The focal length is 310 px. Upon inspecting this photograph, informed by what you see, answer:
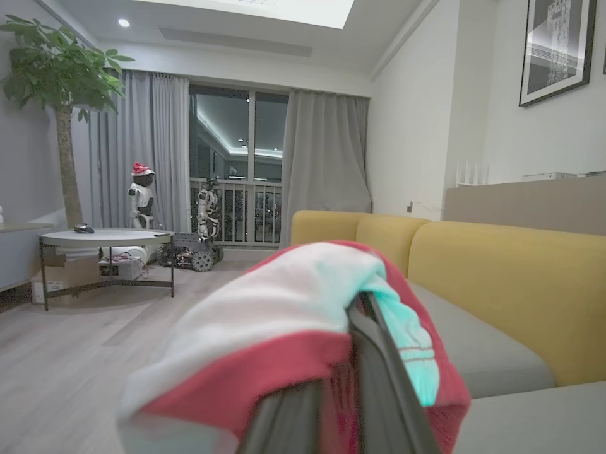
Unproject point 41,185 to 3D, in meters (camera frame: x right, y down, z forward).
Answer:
(-2.020, -0.322, 2.636)

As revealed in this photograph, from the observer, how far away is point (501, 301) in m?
1.006

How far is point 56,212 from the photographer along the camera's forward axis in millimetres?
2773

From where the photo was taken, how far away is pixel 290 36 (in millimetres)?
3271

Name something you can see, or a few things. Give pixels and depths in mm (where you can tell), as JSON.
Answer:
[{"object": "red jersey", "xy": [263, 372]}, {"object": "round table", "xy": [106, 239], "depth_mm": 2043}]

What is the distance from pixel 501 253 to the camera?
1.040 meters

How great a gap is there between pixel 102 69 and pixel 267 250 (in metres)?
2.272

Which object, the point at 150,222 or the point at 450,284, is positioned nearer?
the point at 450,284

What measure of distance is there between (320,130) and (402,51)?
1.194m

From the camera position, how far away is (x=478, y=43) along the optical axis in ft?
6.454

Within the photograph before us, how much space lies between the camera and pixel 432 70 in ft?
7.398

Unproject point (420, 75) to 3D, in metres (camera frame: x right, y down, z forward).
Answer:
(0.949, -1.225, 2.443)

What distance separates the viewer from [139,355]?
1.513 m

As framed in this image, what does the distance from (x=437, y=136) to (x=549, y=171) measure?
0.806 m

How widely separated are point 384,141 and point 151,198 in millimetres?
2423

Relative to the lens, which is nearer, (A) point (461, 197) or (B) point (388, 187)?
(A) point (461, 197)

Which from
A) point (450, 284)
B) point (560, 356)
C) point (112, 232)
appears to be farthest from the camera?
point (112, 232)

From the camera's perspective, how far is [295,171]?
3.638 metres
